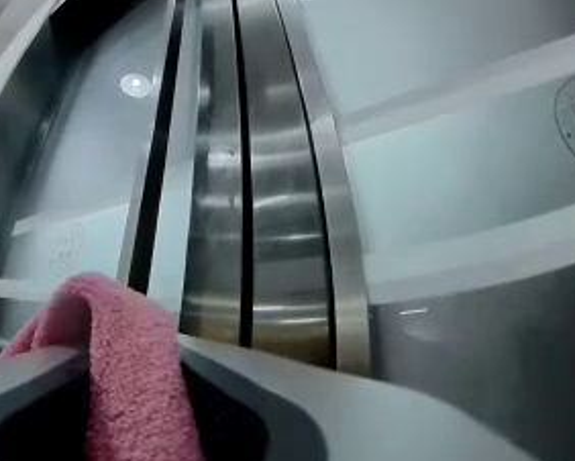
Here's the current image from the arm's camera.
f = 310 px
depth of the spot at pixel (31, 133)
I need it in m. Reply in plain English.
Measured from the camera, the spot at pixel (31, 133) is 0.89 m away.
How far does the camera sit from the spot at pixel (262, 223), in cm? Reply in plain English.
Relative to the camera, the spot at pixel (262, 223) sits at a depth of 40 cm.
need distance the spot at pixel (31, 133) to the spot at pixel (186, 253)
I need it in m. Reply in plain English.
The actual distance between the spot at pixel (31, 133) and the spot at pixel (186, 253) is close to 1.05 m.
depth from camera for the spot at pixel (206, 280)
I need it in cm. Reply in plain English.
From where the picture was taken, the spot at pixel (206, 280) is about 40 cm away.
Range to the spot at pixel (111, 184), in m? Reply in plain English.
Seen from the camera, the spot at pixel (111, 184) lies at a depth of 0.58 m.
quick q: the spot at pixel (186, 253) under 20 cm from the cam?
Nope.
